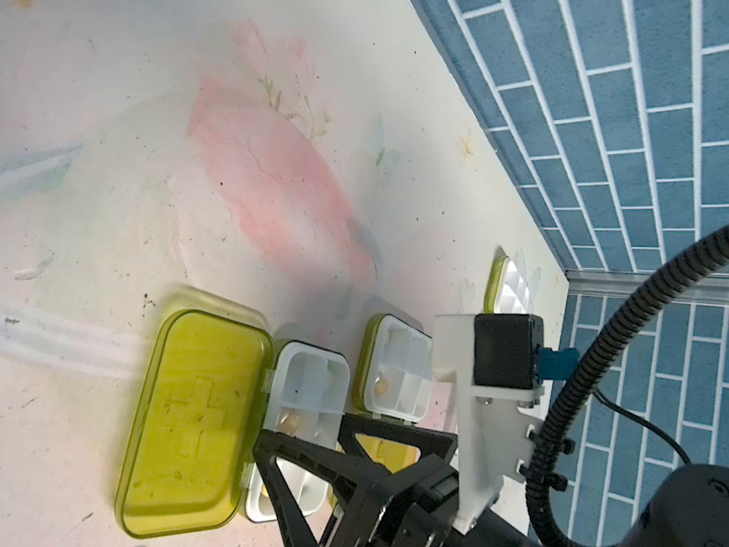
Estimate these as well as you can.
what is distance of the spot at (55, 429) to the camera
6.9 inches
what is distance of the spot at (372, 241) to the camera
13.6 inches
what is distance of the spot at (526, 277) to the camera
25.0 inches
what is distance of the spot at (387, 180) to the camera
14.1 inches
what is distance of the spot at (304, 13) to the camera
10.9 inches
